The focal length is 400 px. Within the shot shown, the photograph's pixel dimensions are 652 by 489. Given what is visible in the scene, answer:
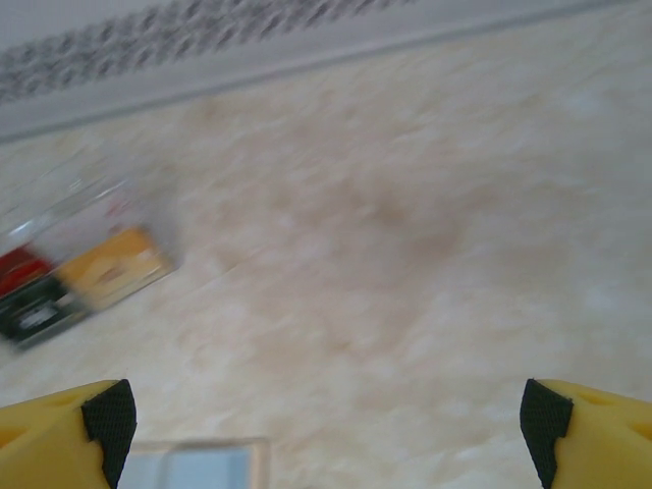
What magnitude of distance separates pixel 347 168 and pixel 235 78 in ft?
0.761

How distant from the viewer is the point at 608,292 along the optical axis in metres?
0.298

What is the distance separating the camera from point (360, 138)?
16.90 inches

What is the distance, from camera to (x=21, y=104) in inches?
22.64

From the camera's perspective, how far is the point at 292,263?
37.9 centimetres

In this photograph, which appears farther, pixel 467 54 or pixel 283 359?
pixel 467 54

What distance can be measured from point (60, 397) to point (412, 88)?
0.445 m

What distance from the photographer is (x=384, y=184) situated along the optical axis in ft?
1.291

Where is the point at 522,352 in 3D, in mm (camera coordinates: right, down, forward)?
(145, 77, 294)

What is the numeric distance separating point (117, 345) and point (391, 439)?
10.66 inches

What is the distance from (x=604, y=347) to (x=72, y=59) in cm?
66.0

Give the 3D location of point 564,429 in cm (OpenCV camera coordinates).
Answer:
(4.7, 3.5, 7.7)

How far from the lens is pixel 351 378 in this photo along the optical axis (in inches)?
12.47

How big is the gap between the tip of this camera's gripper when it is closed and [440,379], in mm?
232

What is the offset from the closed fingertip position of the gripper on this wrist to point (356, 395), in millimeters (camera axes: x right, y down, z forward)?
(22, 78, 217)

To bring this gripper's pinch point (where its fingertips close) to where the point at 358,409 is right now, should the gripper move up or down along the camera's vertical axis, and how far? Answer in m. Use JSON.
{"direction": "down", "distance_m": 0.087}

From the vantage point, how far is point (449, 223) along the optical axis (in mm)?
357

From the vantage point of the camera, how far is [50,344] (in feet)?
1.330

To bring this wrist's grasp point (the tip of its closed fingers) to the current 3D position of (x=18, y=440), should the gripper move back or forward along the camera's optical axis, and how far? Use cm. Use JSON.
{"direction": "back", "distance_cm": 2.8}

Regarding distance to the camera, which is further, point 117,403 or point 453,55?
point 453,55

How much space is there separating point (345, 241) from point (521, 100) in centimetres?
22.9

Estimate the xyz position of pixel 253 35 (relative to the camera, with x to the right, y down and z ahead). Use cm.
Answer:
(-9.0, -26.3, 49.0)

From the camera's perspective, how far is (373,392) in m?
0.308

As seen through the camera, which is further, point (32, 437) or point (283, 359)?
point (283, 359)

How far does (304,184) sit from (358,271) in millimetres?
118

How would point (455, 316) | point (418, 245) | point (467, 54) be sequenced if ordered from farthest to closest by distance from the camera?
point (467, 54) → point (418, 245) → point (455, 316)

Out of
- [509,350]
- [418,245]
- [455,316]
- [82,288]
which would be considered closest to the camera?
[509,350]
